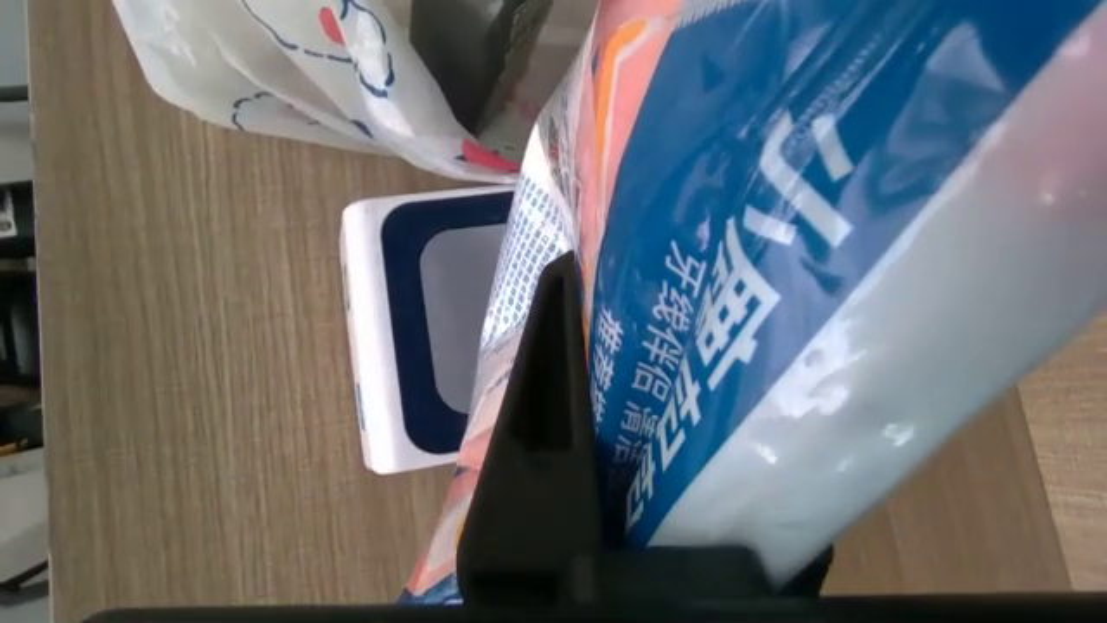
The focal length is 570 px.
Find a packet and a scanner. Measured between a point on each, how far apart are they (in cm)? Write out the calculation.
Packet: pixel (813, 260), depth ≈ 5.3 cm
Scanner: pixel (407, 329), depth ≈ 18.7 cm
Gap in the image plane ≈ 7.4 cm
Depth gap = 18.7 − 5.3 = 13.4 cm
Distance = √(gap in the image plane² + depth gap²) = √(7.4² + 13.4²) = 15.3 cm
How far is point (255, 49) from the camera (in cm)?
21.3
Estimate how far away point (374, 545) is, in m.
0.224
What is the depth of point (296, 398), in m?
0.224
